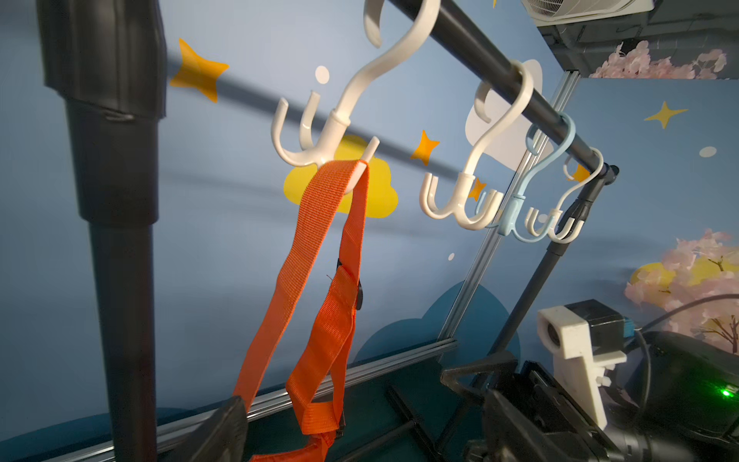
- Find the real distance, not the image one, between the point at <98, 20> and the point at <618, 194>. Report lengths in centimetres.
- approx 92.8cm
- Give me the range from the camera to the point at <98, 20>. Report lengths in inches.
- The camera is 3.2in from the point at <98, 20>.
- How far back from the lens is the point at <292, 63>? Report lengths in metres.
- 0.338m from the camera.
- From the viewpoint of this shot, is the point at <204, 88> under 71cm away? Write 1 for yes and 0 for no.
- 1
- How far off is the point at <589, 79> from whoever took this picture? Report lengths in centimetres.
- Estimated at 70.0cm.
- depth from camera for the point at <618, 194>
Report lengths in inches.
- Maybe 25.8in.
